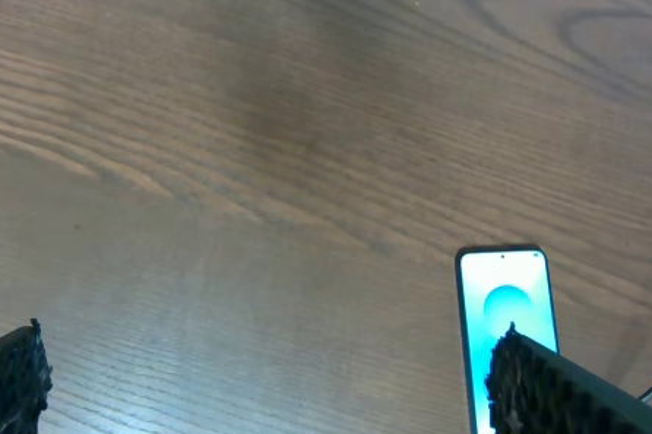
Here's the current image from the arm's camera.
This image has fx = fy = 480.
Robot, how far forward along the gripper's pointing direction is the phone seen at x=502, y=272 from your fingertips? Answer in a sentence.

Depth-wise, along the approach, the phone seen at x=502, y=272 lies in front of the fingers by 0.243 meters.

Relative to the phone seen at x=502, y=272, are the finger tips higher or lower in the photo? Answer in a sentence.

In the photo, the finger tips appear lower than the phone seen at x=502, y=272.

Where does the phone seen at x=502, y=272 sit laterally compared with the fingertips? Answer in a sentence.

To line the gripper up with the phone seen at x=502, y=272, it needs to move 0.183 meters right.

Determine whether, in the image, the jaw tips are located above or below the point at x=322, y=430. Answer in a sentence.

The jaw tips appear above the point at x=322, y=430 in the image.

